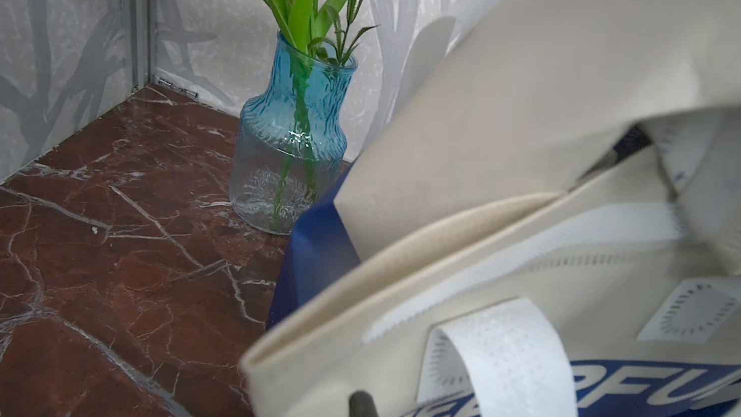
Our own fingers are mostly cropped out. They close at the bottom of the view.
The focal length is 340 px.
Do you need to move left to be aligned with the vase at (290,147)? Yes
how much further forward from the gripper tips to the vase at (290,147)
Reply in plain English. To be level with the vase at (290,147), the gripper must still advance 28.3 cm.
